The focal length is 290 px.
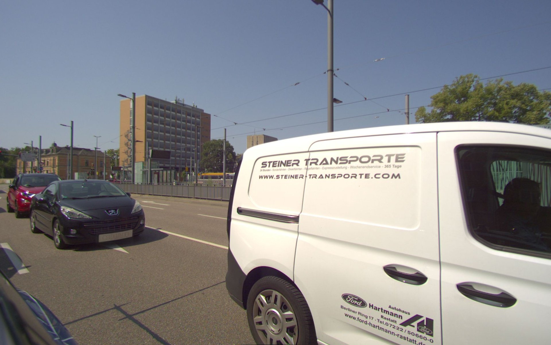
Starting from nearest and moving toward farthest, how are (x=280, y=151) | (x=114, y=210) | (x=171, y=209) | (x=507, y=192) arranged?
(x=507, y=192) → (x=280, y=151) → (x=114, y=210) → (x=171, y=209)

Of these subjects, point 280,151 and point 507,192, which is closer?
point 507,192

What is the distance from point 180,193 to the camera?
768 inches

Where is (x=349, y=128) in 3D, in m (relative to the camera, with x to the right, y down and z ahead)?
(0.55, -0.30, 2.03)

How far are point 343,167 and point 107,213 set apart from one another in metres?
5.66

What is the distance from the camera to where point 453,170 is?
59.6 inches

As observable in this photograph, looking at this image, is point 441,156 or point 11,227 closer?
point 441,156

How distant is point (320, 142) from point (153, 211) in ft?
40.4

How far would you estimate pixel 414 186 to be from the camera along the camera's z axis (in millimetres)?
1571

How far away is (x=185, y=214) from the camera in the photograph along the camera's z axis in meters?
11.8

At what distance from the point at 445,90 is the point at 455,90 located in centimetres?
6

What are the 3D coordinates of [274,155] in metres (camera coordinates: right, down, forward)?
(0.03, -0.14, 2.48)

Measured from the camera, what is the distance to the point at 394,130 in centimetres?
183

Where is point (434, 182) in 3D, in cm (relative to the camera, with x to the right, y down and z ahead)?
(87, 6, 152)

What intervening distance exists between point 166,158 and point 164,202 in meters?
6.15

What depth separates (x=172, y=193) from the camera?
66.0 feet

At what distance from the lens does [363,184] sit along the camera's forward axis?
5.80 ft

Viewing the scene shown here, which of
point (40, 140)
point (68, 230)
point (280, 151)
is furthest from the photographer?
point (40, 140)

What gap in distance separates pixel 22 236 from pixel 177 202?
37.0 ft

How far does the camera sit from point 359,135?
1.93 m

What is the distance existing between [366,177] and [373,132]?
29cm

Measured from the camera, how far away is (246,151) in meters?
2.73

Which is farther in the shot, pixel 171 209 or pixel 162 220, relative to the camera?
pixel 171 209
